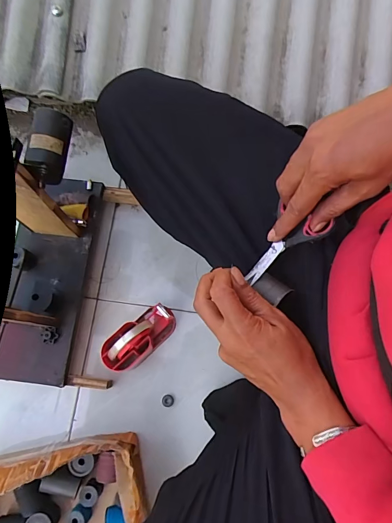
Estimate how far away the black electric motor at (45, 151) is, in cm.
50.9
